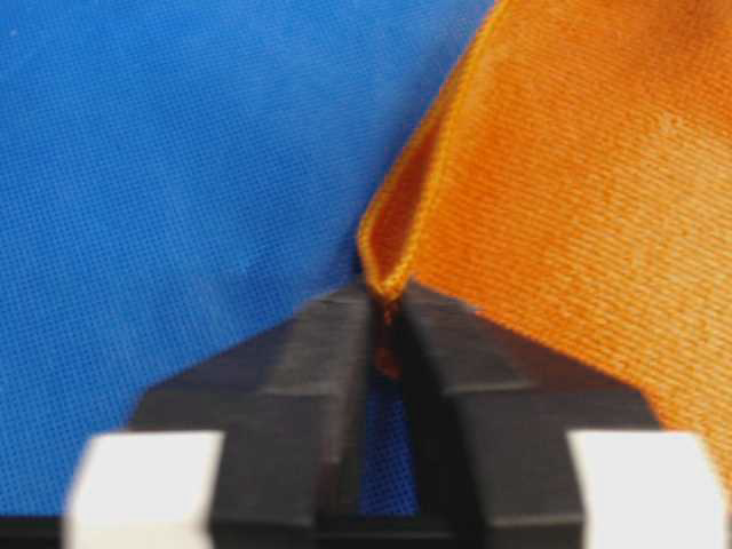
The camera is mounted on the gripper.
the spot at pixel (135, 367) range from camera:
155 mm
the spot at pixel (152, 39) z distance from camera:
184 mm
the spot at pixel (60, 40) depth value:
184 mm
